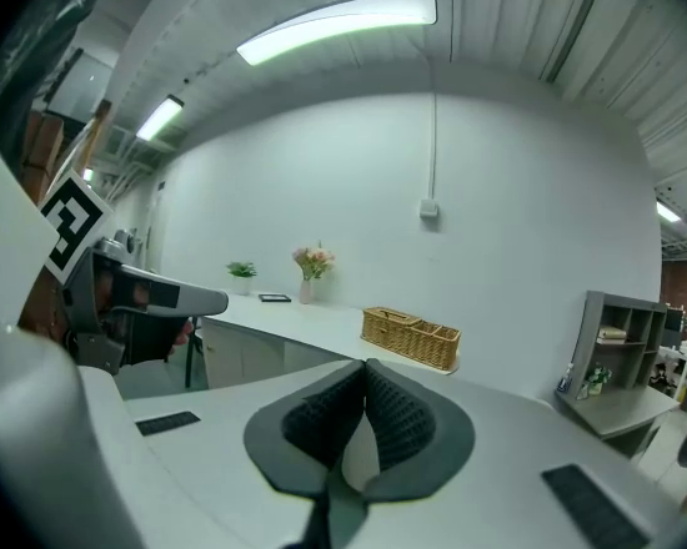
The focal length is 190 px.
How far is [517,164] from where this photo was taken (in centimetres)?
72.8

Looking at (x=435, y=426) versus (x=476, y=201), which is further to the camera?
(x=476, y=201)

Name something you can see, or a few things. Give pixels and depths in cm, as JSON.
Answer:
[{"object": "wicker box", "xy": [411, 338], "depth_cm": 52.7}]

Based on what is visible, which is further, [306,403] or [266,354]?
[266,354]

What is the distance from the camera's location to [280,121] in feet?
4.507

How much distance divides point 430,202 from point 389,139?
533mm

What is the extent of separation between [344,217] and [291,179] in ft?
1.800

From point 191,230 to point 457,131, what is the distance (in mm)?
2621

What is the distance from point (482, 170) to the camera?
81.5 centimetres

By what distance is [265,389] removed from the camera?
77mm

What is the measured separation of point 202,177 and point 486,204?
8.879 ft

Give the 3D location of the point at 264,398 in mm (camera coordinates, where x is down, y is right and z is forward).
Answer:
(52, -34, 70)

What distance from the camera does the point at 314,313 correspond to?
897 millimetres

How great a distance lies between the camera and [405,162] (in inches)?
38.67

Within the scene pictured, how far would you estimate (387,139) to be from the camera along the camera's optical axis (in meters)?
1.021

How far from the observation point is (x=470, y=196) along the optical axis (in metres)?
0.850

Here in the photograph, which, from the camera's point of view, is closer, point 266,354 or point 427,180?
point 266,354

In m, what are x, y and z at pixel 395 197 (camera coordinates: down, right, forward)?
(-0.442, 0.293, 1.008)
